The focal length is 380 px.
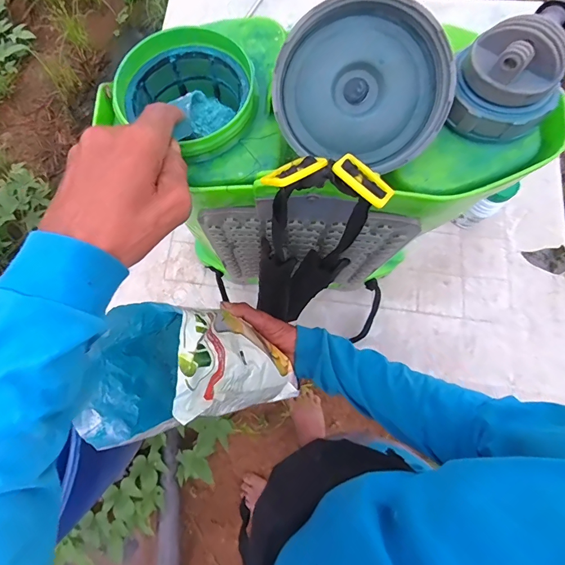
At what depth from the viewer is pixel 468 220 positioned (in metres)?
0.733

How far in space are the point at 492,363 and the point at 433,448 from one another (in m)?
0.330

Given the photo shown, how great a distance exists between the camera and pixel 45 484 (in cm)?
20.2

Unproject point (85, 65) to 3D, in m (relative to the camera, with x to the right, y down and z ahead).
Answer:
(-0.900, -0.992, 1.559)

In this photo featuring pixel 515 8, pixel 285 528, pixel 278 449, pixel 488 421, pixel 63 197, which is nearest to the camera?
pixel 63 197

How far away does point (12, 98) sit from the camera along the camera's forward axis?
1476mm

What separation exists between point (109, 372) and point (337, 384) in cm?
27.4

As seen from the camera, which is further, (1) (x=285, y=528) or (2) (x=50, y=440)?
(1) (x=285, y=528)

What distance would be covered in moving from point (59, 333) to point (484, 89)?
32.0 cm

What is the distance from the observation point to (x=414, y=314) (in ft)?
2.400

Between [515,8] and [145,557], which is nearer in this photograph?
[515,8]

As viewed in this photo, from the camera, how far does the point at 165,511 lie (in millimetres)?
1202

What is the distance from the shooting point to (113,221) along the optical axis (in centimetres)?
21.1

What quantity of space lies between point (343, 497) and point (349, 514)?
5.5 centimetres

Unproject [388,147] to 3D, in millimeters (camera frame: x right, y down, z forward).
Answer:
(84, -110, 307)

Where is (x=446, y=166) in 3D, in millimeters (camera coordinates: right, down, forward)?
(129, -93, 310)

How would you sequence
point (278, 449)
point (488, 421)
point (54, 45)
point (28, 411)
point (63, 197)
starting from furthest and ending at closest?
point (54, 45), point (278, 449), point (488, 421), point (63, 197), point (28, 411)

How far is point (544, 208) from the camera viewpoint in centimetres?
77.5

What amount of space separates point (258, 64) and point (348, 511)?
1.399ft

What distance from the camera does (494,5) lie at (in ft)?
2.798

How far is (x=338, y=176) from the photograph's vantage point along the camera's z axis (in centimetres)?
26.7

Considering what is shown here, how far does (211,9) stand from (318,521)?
101.9 cm
